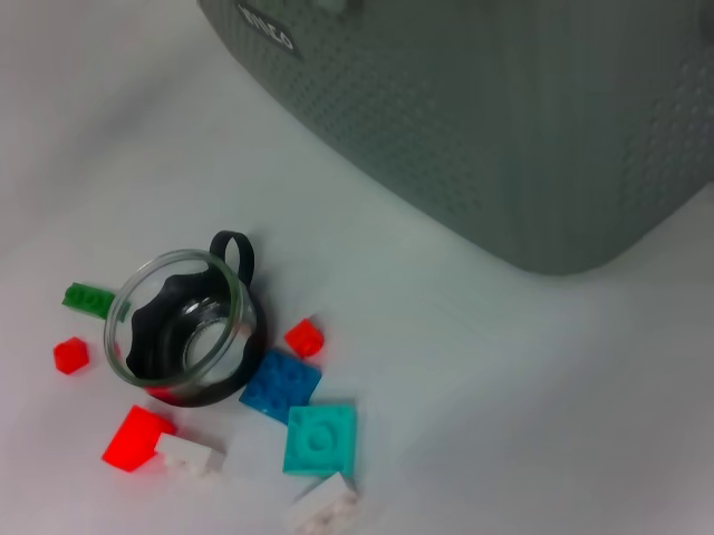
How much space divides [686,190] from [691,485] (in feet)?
0.420

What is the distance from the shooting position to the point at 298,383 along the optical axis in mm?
340

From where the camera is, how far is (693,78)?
235mm

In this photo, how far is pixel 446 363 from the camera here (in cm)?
33.0

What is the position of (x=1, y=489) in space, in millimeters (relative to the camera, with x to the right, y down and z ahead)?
(-201, 122, 378)

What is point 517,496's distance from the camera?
0.960 ft

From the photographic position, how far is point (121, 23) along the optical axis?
1.808 feet

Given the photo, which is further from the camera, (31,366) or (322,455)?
(31,366)

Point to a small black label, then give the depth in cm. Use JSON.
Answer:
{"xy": [267, 30], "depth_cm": 33.0}

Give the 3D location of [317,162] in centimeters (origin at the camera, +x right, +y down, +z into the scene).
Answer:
(-2.9, -6.7, 41.7)

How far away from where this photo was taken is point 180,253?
0.362 meters

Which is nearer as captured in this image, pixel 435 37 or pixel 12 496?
pixel 435 37

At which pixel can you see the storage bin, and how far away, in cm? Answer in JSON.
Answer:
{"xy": [502, 112], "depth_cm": 22.1}

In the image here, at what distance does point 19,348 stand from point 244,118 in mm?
204

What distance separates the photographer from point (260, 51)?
37.1cm

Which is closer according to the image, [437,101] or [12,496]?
[437,101]

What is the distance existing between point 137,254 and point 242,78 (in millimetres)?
145

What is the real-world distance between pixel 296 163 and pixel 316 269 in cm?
8.0

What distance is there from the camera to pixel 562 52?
192 mm
